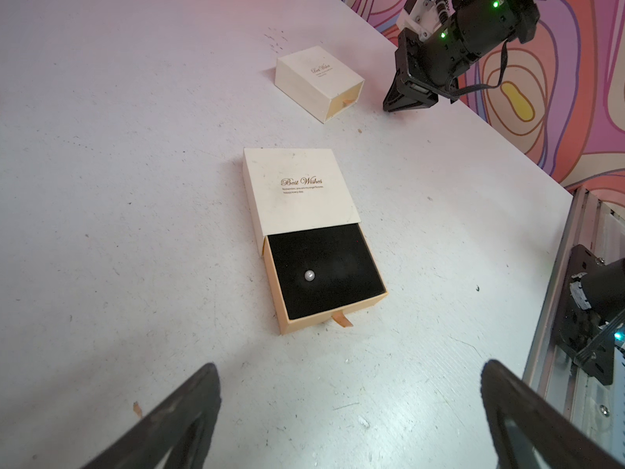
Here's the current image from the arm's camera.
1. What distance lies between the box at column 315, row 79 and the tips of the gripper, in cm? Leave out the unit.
34.7
